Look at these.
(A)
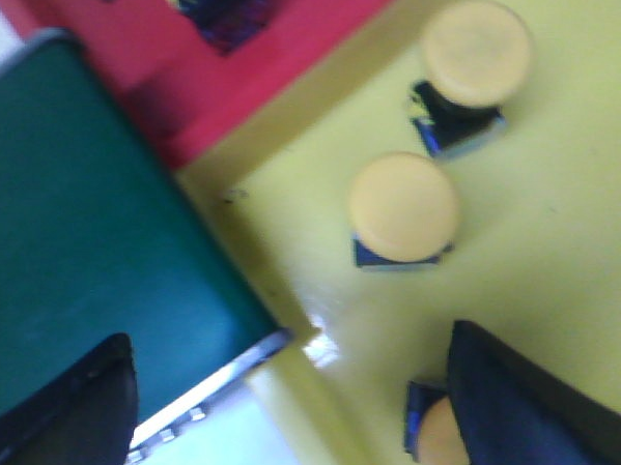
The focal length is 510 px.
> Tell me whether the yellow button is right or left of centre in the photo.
Right
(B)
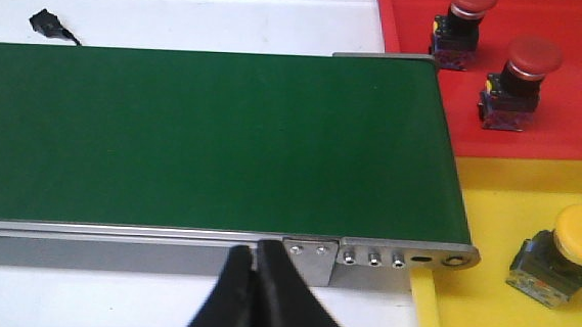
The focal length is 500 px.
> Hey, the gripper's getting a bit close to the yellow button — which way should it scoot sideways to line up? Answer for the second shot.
Right
